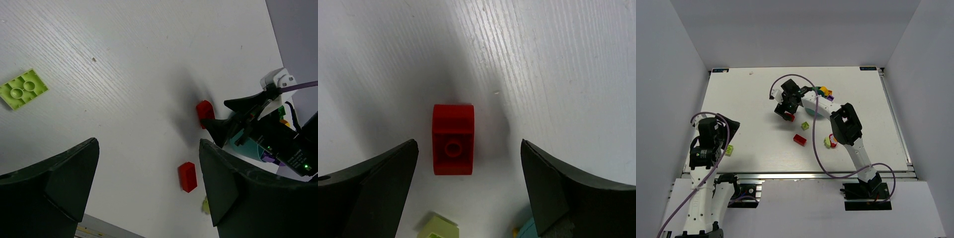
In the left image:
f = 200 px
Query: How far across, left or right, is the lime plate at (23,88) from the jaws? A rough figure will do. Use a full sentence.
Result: Seen from the wrist camera, the lime plate at (23,88) is offset from the fingertips by 6 in left.
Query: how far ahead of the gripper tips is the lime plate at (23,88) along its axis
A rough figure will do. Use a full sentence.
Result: The forward offset of the lime plate at (23,88) from the gripper's fingertips along the gripper's axis is 4 in.
